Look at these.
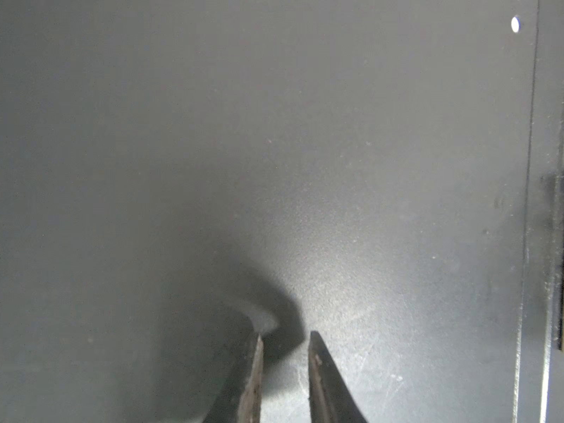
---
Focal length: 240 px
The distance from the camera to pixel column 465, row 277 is 0.12 m.
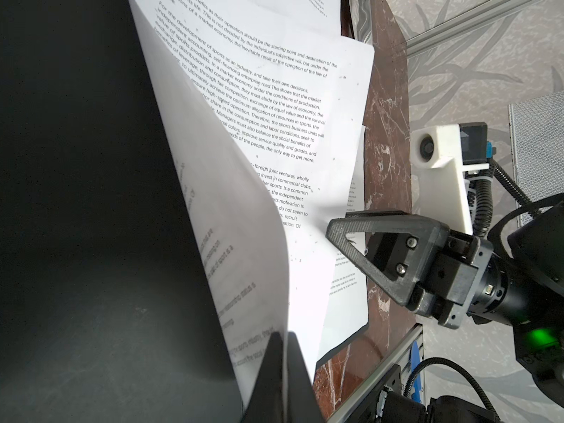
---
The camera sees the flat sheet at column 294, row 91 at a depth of 0.22 m.
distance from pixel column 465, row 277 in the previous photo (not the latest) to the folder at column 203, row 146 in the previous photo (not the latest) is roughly 0.13 m
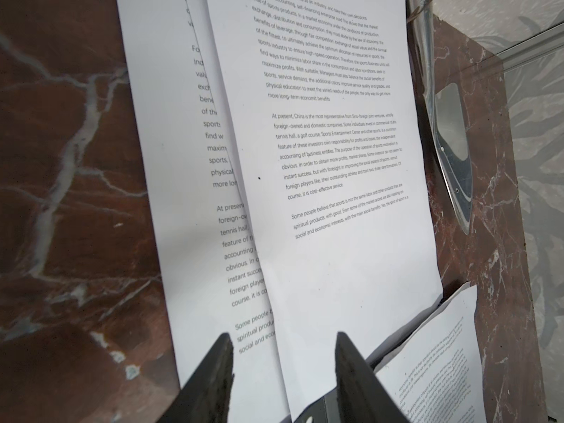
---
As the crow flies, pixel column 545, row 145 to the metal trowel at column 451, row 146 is 0.38 m.
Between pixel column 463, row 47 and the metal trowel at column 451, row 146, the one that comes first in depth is the metal trowel at column 451, row 146.
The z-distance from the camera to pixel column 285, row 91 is 0.16 m.
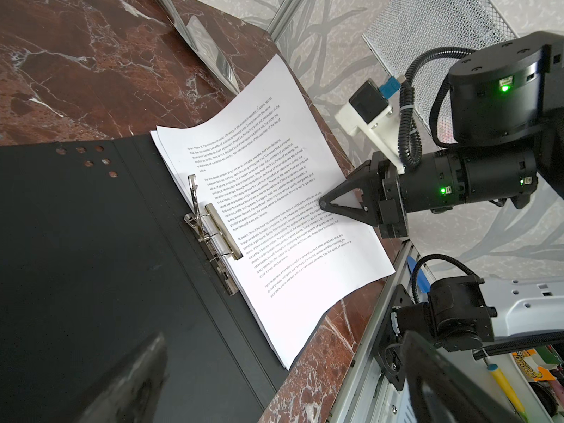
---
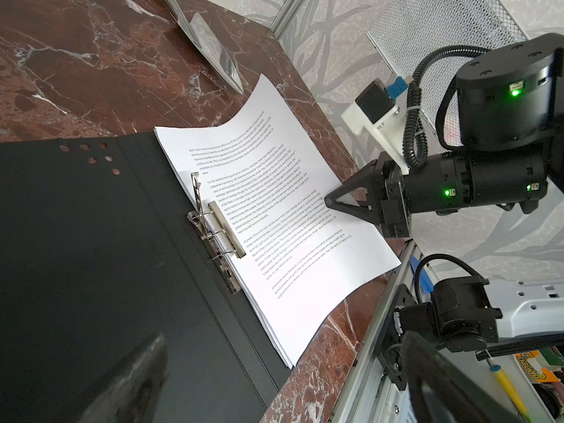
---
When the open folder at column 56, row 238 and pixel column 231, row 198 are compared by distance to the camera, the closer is the open folder at column 56, row 238.
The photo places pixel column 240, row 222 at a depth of 0.31 m.
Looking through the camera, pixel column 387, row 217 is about 0.26 m away.
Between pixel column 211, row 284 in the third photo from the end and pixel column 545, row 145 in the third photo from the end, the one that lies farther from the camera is pixel column 545, row 145 in the third photo from the end.
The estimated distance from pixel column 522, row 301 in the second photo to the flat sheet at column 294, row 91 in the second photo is 0.26 m.
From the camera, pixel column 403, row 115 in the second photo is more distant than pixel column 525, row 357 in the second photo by 0.40 m.
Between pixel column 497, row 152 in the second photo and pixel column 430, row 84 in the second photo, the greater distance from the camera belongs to pixel column 430, row 84 in the second photo.
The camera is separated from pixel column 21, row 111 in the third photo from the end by 0.09 m.
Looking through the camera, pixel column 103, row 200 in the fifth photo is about 0.22 m away.
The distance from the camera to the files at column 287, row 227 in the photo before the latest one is 0.34 m.
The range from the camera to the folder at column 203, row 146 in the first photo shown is 0.09 m.
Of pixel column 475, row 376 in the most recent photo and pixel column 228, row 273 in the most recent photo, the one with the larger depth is pixel column 475, row 376 in the most recent photo.
